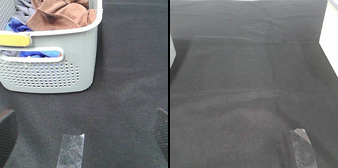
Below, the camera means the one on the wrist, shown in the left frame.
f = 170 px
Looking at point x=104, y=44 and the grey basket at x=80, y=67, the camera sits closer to the grey basket at x=80, y=67.
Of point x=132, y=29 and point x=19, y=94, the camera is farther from point x=132, y=29.
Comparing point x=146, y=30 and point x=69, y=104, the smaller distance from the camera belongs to point x=69, y=104.
